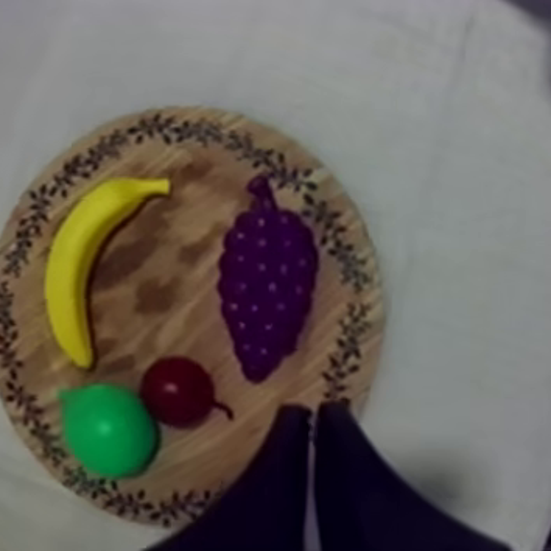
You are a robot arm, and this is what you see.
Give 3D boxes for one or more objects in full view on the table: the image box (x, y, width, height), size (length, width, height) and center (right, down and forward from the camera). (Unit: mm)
- yellow object: [45, 179, 125, 188]; [152, 60, 39]; [-140, -11, 454] mm

